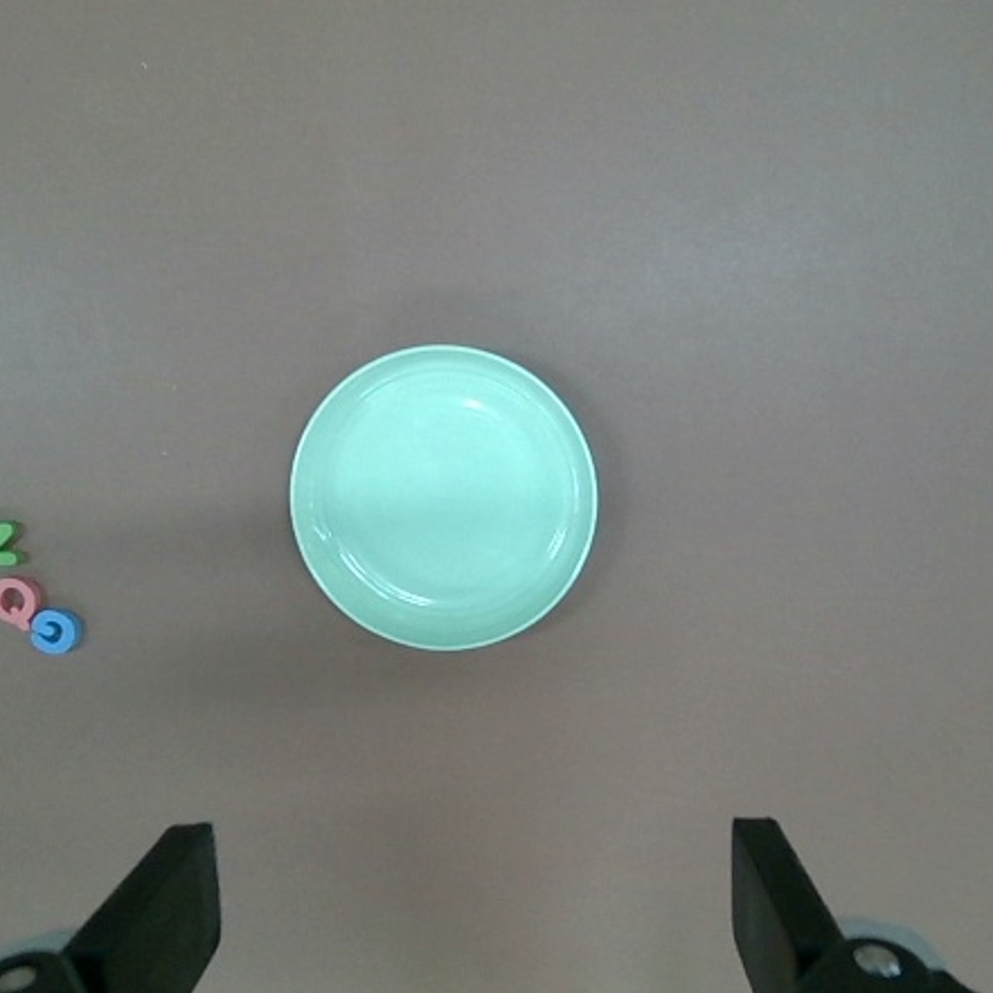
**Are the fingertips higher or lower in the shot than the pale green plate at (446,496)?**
lower

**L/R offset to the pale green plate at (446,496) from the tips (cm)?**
left by 4.2 cm

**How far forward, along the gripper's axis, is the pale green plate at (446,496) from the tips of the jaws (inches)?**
around 16.7 in

